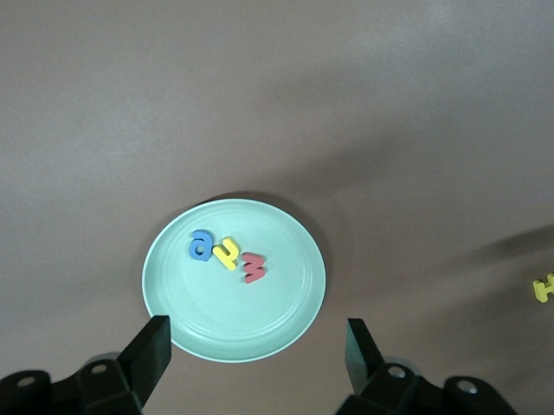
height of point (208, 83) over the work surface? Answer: Approx. 0.000 m.
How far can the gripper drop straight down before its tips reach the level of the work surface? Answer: Approx. 0.218 m.
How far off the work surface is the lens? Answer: Approx. 0.360 m.
